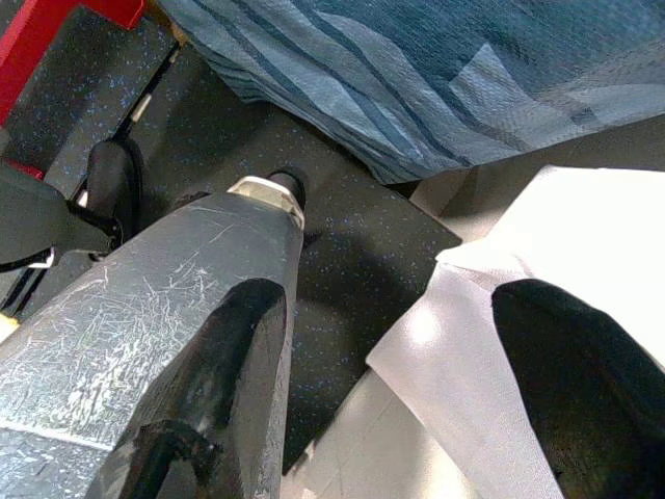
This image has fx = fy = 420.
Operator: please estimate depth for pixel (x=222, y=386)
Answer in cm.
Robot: ~6.2cm
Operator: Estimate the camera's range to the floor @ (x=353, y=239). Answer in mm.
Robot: ~612mm
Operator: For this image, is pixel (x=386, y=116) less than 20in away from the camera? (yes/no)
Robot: Yes
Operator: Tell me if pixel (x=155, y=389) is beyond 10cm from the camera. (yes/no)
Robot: No
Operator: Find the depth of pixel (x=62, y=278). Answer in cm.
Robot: ~57.5cm
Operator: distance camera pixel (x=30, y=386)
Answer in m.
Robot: ~0.086m
